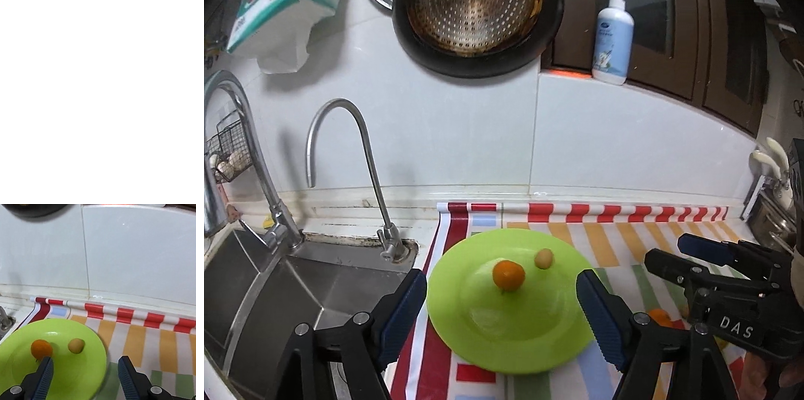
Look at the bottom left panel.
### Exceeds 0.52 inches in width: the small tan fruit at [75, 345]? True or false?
true

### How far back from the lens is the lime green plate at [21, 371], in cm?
26.5 centimetres

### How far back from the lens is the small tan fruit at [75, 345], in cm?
28.4 centimetres

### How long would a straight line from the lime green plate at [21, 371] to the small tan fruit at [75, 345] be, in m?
0.114 metres

